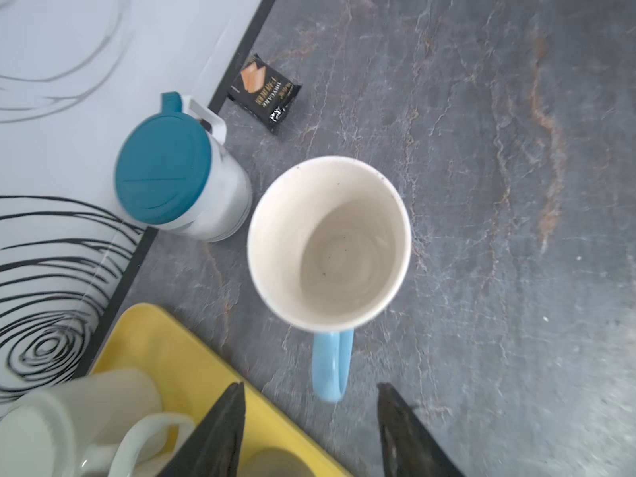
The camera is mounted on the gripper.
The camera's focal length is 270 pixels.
To aim the arm at the blurred white mug at (68,412), jog it 169 mm left and 95 mm down.
The gripper's remaining advance to be level with the blurred white mug at (68,412) is 58 mm.
